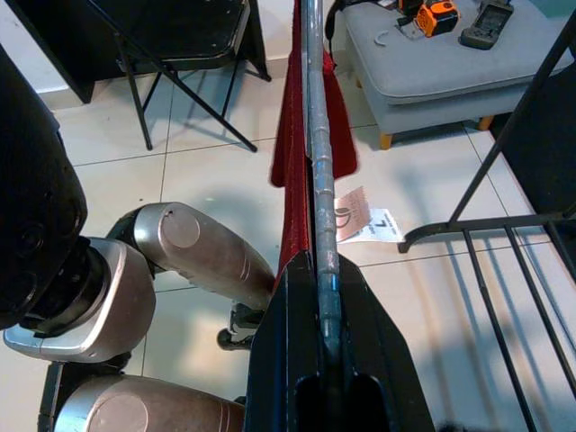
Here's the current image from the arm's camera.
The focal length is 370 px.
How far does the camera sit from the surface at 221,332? The depth of the surface at 221,332 is 95.4 cm.
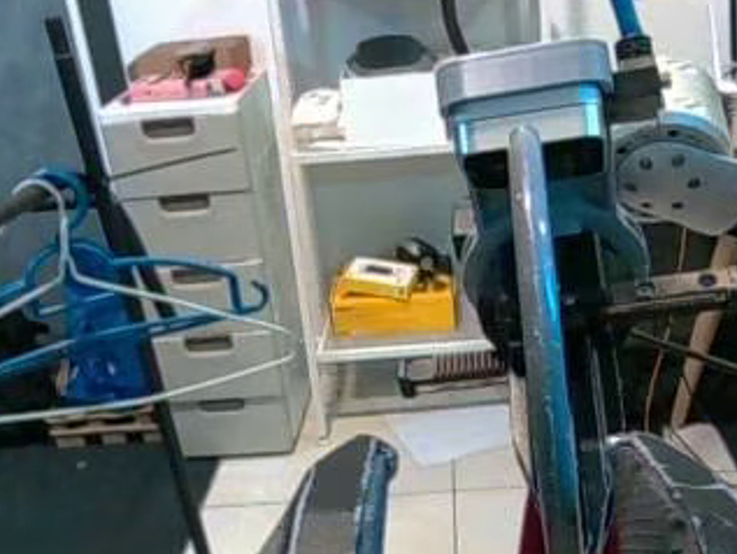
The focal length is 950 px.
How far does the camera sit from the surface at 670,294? The depth of the surface at 670,294 is 27.0 cm.
